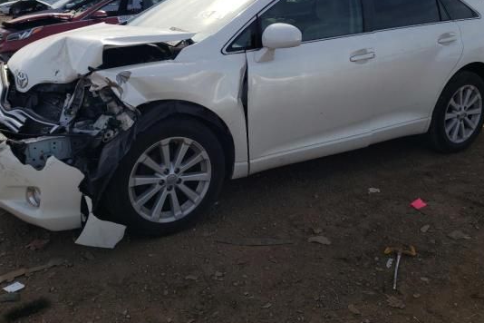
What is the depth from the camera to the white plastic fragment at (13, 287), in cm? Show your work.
Edges: (5, 291), (22, 283)
Real size across the view ≈ 11.0 cm
Size in pixels = √((22 − 5)² + (291 − 283)²) = 19 px
Focal length ≈ 500 px
Depth = focal length × real size / size in pixels = 500 × 11.0 / 19 = 289.5 cm
